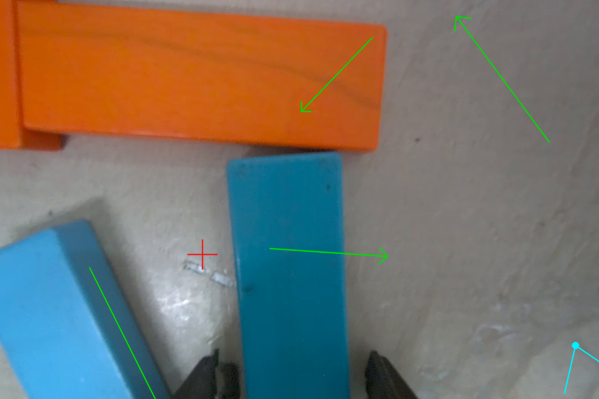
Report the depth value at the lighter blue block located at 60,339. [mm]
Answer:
approximately 81 mm
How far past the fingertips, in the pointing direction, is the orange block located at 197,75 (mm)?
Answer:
approximately 18 mm
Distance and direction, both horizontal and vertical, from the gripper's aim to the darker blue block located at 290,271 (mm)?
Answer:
2 mm left, 41 mm up
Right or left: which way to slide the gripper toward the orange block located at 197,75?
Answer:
left
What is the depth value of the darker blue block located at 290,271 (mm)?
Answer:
approximately 77 mm
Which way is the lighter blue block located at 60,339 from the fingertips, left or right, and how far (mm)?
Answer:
65 mm left
